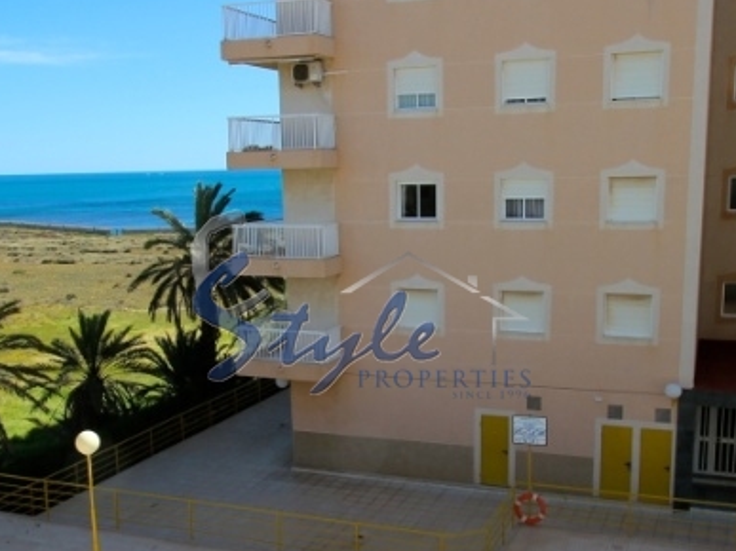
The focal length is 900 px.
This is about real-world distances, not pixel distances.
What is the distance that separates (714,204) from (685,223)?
2430 millimetres

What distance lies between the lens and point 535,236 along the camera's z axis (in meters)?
18.6

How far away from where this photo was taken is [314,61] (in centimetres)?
1946

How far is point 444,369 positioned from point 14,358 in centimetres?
2781

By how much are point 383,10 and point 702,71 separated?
6.42 m

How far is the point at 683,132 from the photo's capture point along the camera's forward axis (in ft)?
57.0

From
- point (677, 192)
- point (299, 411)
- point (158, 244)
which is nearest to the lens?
point (677, 192)

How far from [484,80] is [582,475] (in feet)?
27.7

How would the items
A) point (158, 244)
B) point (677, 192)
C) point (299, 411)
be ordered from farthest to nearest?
point (158, 244)
point (299, 411)
point (677, 192)

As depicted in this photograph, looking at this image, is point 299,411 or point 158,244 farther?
point 158,244

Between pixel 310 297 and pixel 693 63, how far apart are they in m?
9.21

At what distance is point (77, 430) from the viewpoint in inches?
849

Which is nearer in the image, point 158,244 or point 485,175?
point 485,175

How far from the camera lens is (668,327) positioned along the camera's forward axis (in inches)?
708

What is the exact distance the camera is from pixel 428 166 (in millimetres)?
19066

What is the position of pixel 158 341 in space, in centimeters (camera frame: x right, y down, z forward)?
(-583, 184, 2499)

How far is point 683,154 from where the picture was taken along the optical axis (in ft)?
57.2

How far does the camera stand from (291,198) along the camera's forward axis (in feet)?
66.9

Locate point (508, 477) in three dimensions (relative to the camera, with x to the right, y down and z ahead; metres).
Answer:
(3.03, 4.37, 19.32)

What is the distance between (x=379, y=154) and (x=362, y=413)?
5809 millimetres

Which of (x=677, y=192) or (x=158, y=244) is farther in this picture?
(x=158, y=244)

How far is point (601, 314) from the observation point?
18.4 meters

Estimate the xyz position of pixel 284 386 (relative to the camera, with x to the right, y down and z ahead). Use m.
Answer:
(-2.55, 3.40, 27.33)
